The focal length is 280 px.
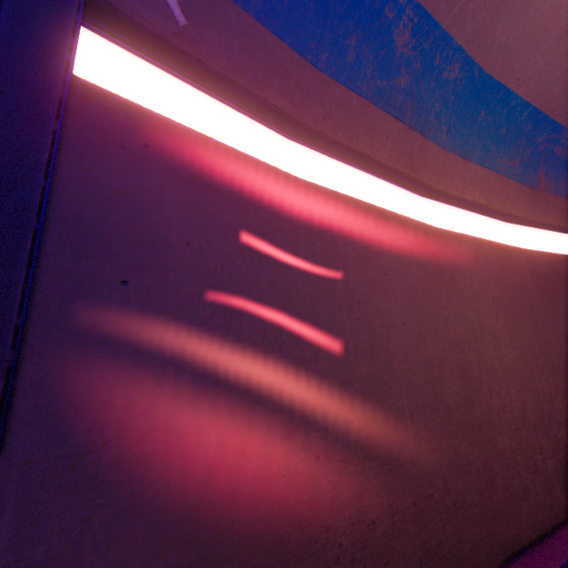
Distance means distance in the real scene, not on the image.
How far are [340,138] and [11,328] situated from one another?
492 cm

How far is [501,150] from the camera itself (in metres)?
7.11

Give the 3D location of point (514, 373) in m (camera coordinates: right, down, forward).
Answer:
(5.24, 2.03, 6.46)

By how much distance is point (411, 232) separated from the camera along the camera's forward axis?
587 cm

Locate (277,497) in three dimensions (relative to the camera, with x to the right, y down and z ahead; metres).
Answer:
(-0.07, 2.28, 3.03)

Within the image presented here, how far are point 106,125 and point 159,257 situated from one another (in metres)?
1.41

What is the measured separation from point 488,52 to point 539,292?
20.4 ft

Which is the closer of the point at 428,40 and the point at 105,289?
the point at 105,289

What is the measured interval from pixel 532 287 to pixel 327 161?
23.1 ft

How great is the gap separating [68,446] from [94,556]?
802 mm

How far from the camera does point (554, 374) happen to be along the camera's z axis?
7234 mm

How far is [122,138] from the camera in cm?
290

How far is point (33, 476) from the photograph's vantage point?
197cm

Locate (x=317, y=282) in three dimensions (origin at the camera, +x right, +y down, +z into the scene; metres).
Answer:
(0.49, -0.02, 4.19)

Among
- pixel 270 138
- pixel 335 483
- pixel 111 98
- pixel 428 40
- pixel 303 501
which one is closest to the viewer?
pixel 111 98

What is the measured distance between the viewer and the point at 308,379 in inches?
145

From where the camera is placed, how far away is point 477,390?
5.73 metres

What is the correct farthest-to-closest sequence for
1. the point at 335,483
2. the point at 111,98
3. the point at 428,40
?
the point at 428,40, the point at 335,483, the point at 111,98

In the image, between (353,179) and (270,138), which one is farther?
(353,179)

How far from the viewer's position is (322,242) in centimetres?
446

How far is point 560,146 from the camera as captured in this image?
7758 millimetres

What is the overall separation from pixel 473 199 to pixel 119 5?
761cm
